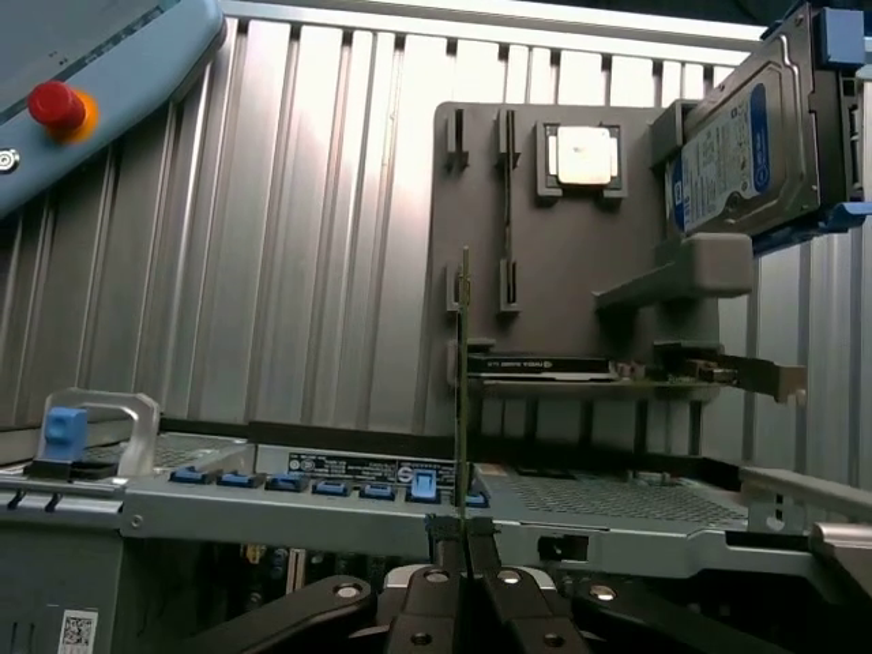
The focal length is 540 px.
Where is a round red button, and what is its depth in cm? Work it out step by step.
Pixel: (56, 108)
Endpoints: (41, 123), (72, 91)
Apparent span = √((72 - 41)² + (123 - 91)²) = 45 px
Physical span ≈ 2.8 cm
Depth = focal length · physical span / apparent span = 540 · 2.8 / 45 = 33.6 cm
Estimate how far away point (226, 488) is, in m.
0.225
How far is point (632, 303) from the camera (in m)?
0.338
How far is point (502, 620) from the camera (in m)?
0.092
